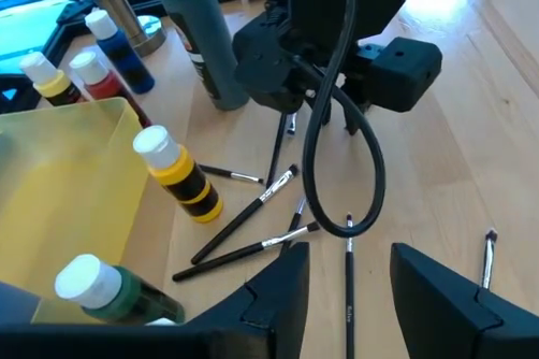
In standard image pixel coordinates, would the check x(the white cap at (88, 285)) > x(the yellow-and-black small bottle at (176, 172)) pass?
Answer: no
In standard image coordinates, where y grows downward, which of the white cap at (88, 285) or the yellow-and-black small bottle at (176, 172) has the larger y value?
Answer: the white cap
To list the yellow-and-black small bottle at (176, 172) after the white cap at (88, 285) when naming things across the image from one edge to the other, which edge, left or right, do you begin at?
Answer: left
